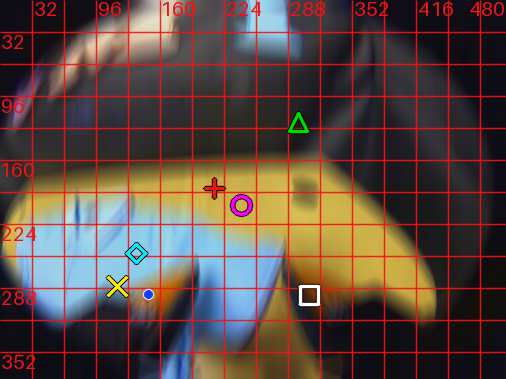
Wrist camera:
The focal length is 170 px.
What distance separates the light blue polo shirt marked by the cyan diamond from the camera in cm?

approximately 16.0cm

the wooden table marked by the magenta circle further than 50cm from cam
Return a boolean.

false

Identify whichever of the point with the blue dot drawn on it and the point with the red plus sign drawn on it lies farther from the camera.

the point with the red plus sign drawn on it

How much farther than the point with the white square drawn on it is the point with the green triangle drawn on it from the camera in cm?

approximately 32.4cm

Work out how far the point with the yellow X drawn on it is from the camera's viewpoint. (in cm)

approximately 10.9cm

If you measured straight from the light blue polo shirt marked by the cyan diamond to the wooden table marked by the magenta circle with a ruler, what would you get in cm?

approximately 17.7cm

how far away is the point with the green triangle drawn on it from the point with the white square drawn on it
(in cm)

approximately 43.5cm

